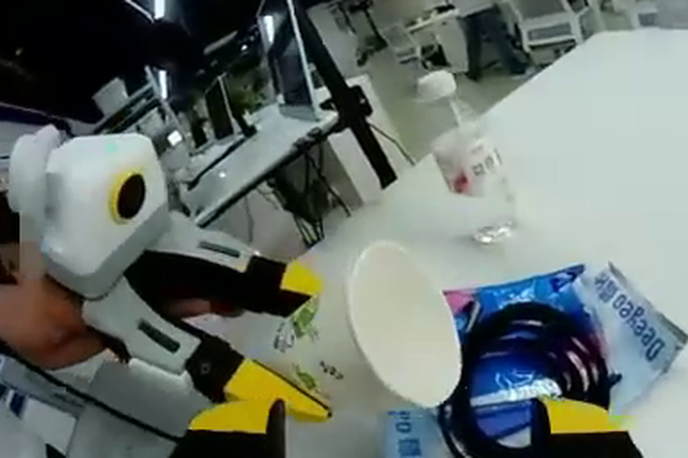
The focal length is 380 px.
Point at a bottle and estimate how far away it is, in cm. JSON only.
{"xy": [469, 159], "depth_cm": 32.7}
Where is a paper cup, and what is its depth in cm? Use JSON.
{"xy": [373, 343], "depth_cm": 13.3}
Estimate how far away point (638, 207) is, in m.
0.318
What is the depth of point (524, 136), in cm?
54.3
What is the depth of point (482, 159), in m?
0.329
